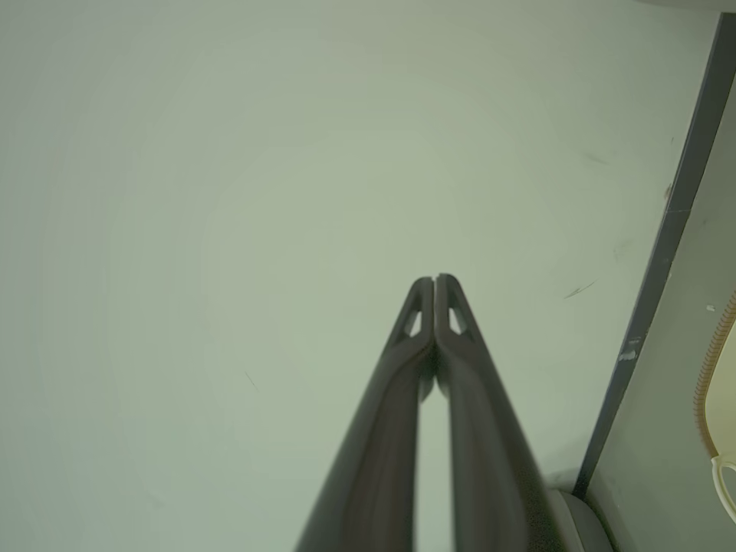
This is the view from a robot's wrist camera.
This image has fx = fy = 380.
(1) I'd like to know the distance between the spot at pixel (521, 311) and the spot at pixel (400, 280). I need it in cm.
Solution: 16.0cm
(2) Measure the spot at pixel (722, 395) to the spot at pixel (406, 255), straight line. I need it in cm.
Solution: 33.8cm
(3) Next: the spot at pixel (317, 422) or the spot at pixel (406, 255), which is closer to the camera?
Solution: the spot at pixel (406, 255)
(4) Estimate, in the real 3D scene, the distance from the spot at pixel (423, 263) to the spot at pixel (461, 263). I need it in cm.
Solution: 4.5cm
